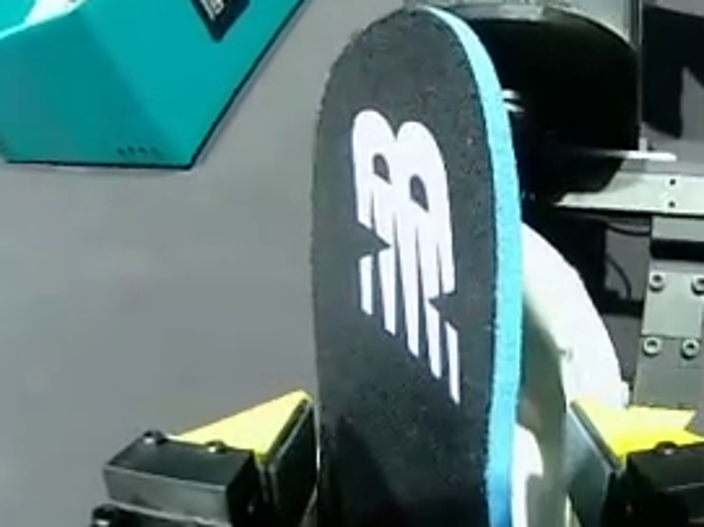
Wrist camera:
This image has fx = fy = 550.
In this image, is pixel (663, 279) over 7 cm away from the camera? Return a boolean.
true
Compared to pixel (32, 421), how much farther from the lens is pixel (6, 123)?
Pixel (6, 123) is 11.4 cm farther back.
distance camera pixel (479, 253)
Around 8.9 cm.
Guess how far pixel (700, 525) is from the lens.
6.2 cm from the camera.
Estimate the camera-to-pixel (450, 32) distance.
It's about 9.8 cm away.
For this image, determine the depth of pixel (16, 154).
Maybe 46.6 cm.
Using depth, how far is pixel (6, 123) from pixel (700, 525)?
Best guess: 53.1 cm.
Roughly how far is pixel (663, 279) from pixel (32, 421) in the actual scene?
About 35.3 cm, straight-line.
